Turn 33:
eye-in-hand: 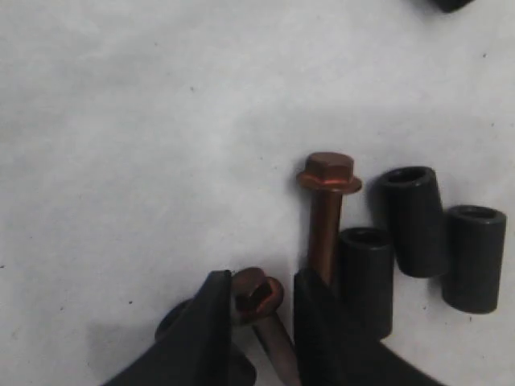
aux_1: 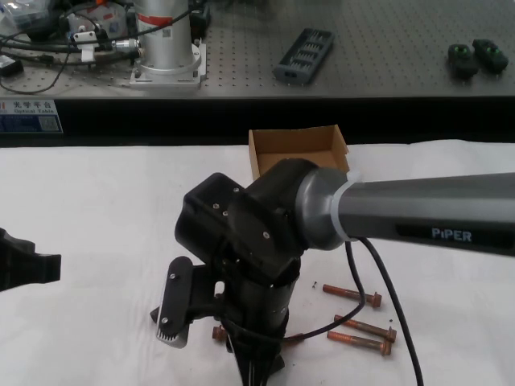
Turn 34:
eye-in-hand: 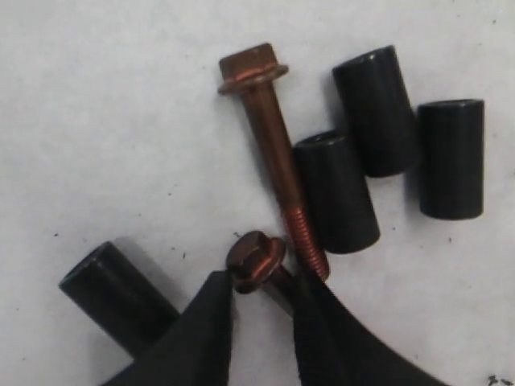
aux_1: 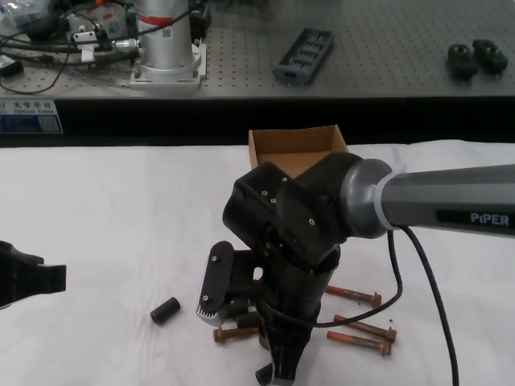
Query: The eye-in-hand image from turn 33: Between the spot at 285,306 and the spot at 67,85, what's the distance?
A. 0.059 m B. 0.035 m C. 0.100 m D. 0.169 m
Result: C.
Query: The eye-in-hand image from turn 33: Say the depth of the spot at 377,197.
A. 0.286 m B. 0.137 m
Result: B.
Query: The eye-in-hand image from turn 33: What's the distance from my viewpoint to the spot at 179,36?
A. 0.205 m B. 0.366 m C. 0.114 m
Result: C.
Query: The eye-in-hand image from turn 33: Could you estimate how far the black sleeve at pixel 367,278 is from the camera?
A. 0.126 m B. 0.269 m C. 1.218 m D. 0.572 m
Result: A.
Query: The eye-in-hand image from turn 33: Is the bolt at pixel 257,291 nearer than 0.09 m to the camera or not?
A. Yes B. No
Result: B.
